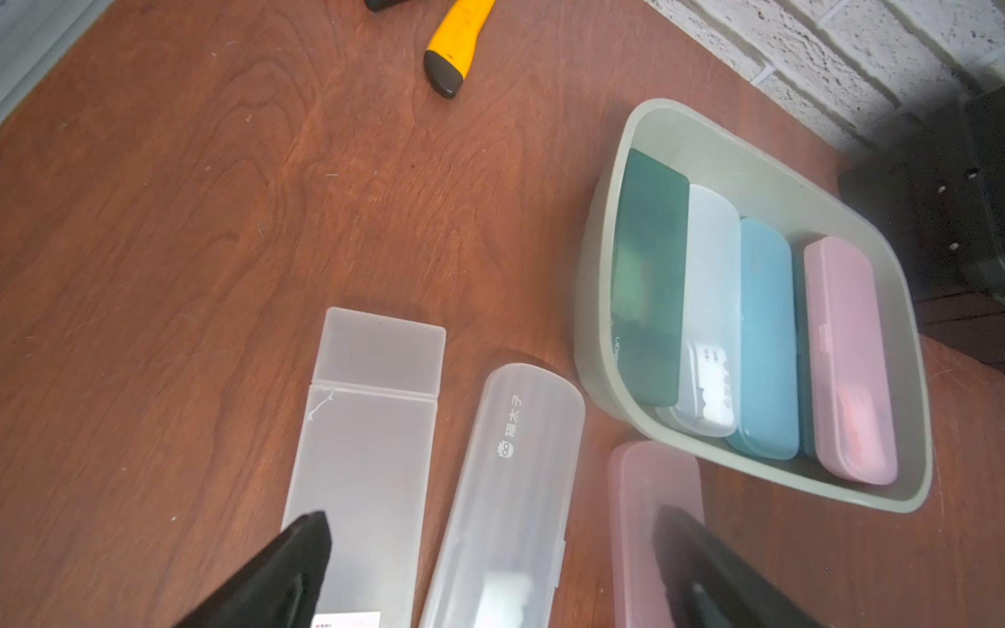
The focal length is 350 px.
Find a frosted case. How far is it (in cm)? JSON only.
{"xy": [497, 572], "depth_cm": 21.5}
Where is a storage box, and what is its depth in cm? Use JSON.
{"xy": [668, 132], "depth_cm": 30.4}
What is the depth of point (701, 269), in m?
0.320
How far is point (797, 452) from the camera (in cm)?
31.8
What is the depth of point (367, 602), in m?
0.184
